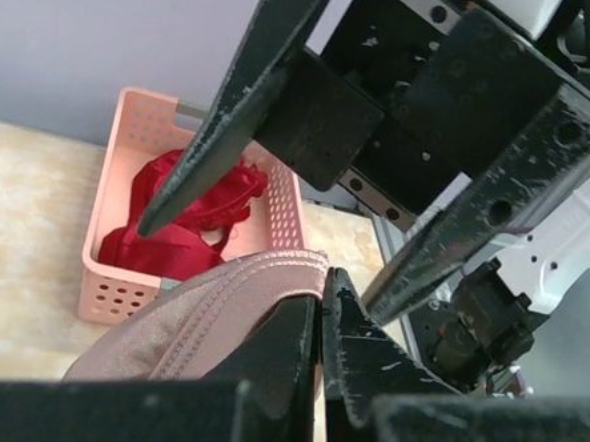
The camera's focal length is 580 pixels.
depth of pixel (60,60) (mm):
700
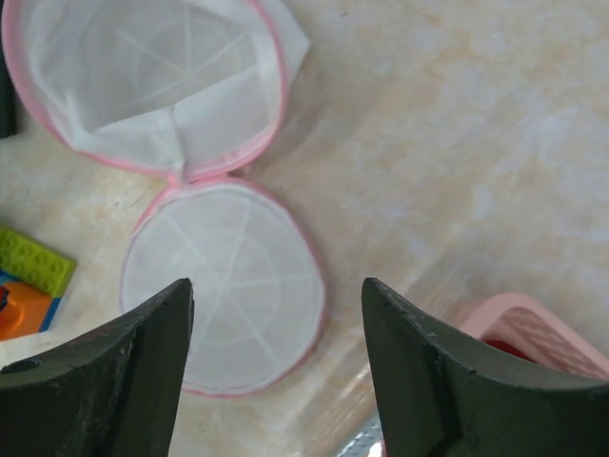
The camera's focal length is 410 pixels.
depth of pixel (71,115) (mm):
258
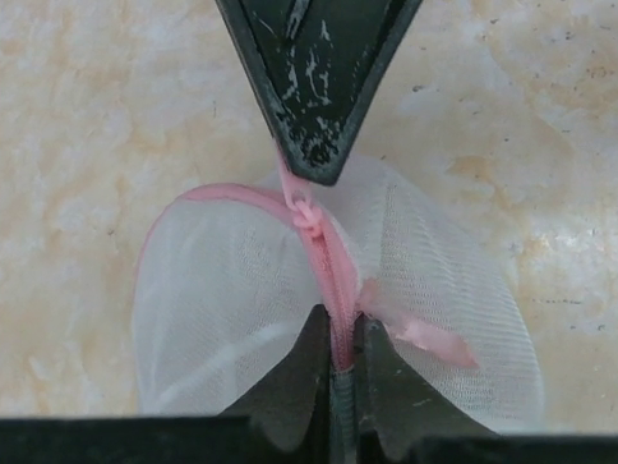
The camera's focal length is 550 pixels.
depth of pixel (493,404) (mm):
228
